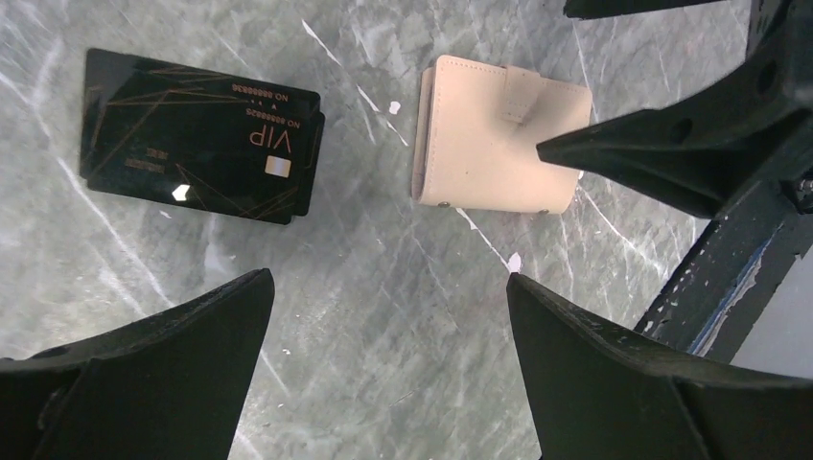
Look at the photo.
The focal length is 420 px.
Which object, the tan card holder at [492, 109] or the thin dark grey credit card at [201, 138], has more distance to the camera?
the tan card holder

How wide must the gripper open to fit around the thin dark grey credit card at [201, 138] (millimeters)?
63 millimeters

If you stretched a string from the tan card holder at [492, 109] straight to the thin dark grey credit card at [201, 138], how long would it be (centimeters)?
14.9 centimeters

